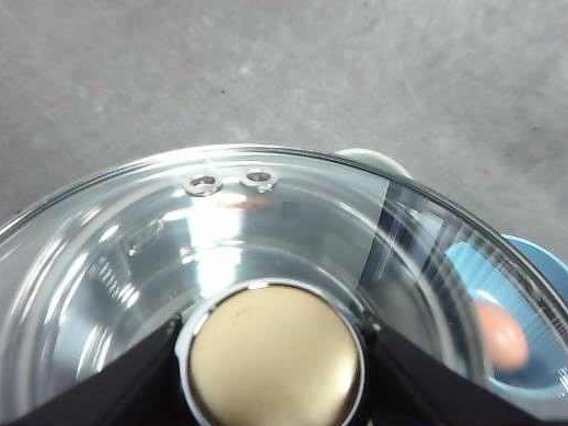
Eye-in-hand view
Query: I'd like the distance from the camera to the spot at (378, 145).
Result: Roughly 49.9 cm from the viewpoint.
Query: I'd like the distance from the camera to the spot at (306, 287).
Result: Roughly 11.2 cm from the viewpoint.
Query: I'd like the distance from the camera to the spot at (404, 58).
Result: Roughly 56.8 cm from the viewpoint.
